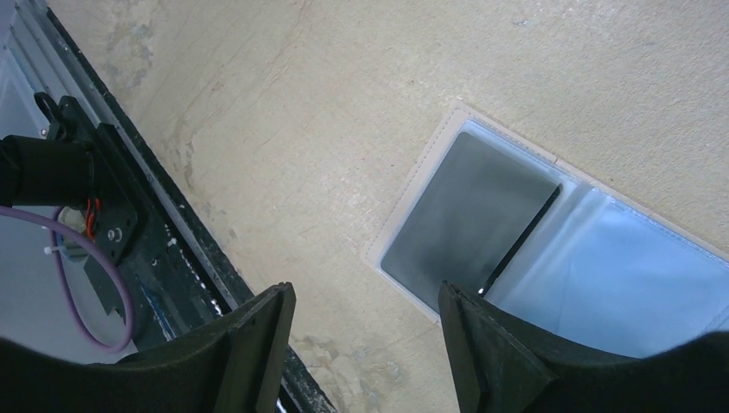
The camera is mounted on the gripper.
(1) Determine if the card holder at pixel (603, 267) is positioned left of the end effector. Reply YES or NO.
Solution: NO.
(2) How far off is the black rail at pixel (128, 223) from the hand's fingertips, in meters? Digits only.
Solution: 0.290
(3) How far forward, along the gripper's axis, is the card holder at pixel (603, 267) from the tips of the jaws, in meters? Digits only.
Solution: 0.011
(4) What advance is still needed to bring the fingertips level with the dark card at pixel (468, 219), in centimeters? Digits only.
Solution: 4.1
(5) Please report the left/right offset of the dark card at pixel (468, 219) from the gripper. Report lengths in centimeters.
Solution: right by 5.0
